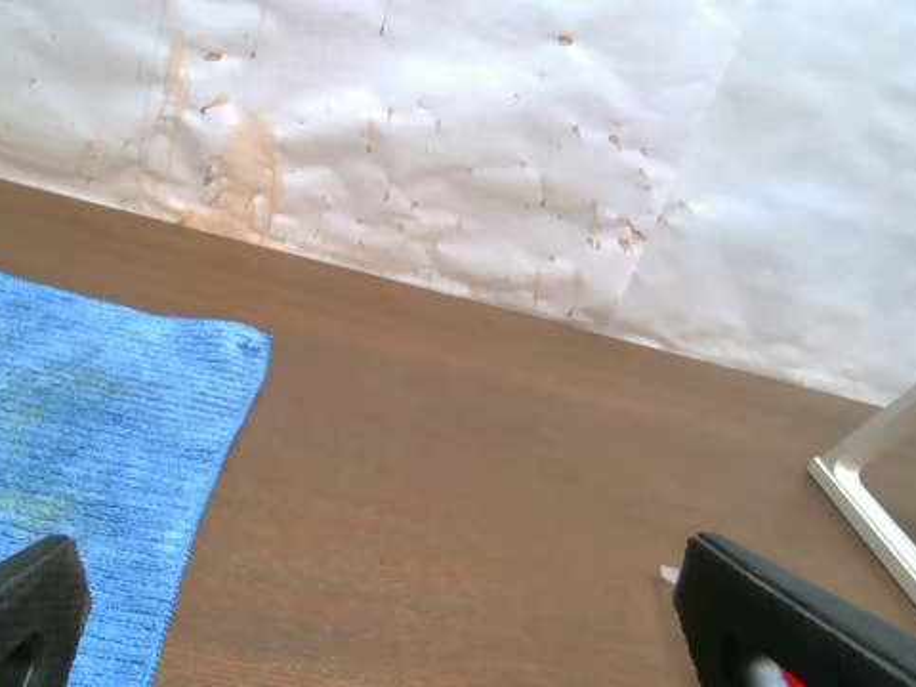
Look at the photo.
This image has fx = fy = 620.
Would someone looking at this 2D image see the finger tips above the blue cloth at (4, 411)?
No
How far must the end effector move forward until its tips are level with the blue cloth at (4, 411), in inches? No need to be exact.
8 inches
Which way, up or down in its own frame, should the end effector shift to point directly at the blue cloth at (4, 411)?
Down
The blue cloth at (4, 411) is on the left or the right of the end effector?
Left
